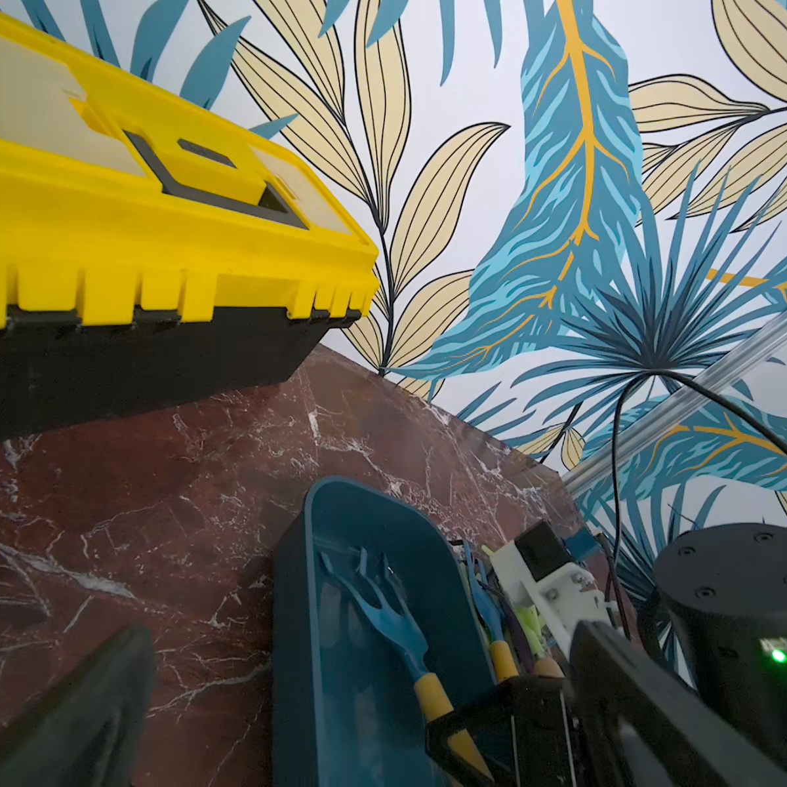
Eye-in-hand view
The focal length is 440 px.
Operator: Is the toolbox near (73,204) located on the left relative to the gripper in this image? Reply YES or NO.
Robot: YES
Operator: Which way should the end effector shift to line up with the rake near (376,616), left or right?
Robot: right
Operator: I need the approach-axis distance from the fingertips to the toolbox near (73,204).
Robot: ~13.6 centimeters
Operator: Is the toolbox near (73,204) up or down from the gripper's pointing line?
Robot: up
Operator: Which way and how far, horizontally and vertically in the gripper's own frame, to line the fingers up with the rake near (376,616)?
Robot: 1.2 centimeters right, then 23.1 centimeters down
